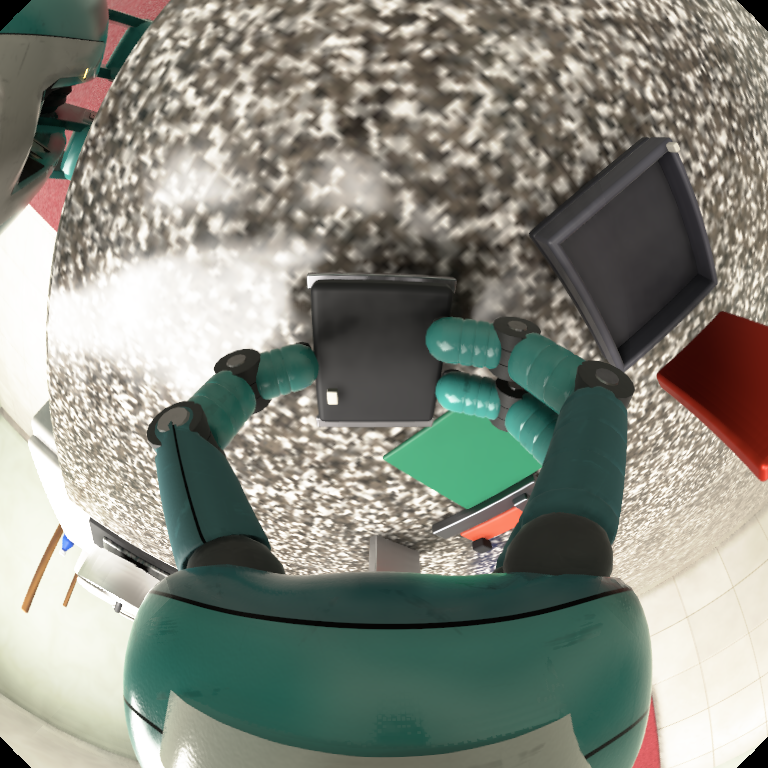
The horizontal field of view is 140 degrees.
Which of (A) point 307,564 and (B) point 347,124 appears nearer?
(B) point 347,124

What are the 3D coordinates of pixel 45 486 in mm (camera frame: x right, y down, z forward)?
(-750, 227, 374)

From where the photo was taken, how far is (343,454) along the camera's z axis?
200 millimetres

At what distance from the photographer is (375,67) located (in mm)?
78

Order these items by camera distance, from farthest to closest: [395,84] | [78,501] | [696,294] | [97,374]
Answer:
[78,501] → [97,374] → [696,294] → [395,84]

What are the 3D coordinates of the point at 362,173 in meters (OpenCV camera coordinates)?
(-0.009, -0.084, 0.106)

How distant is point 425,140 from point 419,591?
0.138 metres

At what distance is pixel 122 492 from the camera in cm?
26.4

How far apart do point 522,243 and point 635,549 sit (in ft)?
1.840

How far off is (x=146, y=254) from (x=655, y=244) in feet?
0.858

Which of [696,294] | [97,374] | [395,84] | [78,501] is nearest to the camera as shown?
[395,84]

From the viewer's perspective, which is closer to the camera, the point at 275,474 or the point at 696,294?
the point at 696,294

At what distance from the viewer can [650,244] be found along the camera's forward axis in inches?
4.21

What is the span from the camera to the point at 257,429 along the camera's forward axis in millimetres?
189

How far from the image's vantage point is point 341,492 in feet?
0.740

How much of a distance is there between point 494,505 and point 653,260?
19.9 centimetres

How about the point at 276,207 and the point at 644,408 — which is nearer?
the point at 276,207

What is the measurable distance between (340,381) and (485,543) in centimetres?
21.5

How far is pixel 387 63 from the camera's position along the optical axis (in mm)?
76

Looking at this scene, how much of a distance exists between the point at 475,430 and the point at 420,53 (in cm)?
19.4

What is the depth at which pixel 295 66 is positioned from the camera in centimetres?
7.6

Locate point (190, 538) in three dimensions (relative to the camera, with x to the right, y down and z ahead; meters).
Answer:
(-0.037, 0.030, 0.048)

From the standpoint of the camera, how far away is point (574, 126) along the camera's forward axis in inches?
3.34
